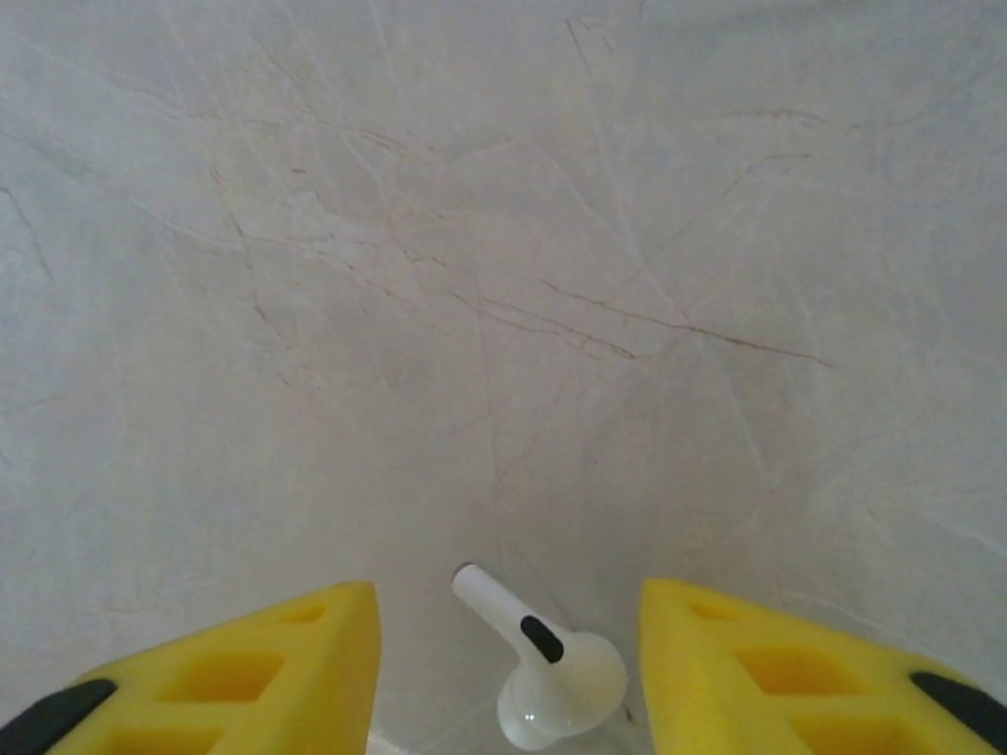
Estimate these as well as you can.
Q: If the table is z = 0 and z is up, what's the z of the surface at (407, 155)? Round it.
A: 0 cm
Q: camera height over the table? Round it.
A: 11 cm
